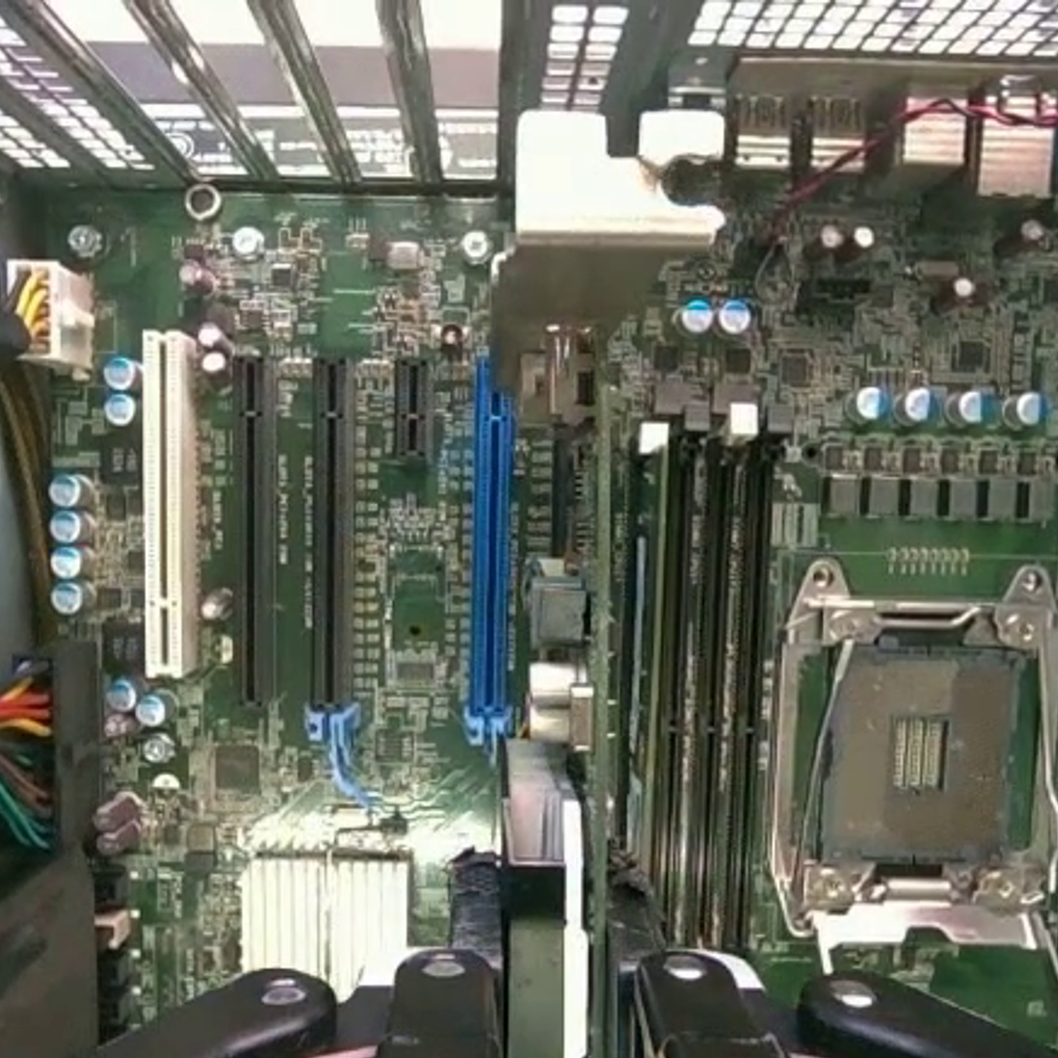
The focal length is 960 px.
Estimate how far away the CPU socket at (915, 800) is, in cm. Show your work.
True size ~ 8.7 cm
Opposite edges: (913, 598), (917, 927)
Size in pixels = sqrt((917 - 913)**2 + (927 - 598)**2) = 329 px
Distance from the camera = focal length * true size / size in pixels = 960 * 8.7 / 329 = 25.4 cm
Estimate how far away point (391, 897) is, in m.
0.255
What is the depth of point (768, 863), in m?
0.256
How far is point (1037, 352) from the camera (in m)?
0.246
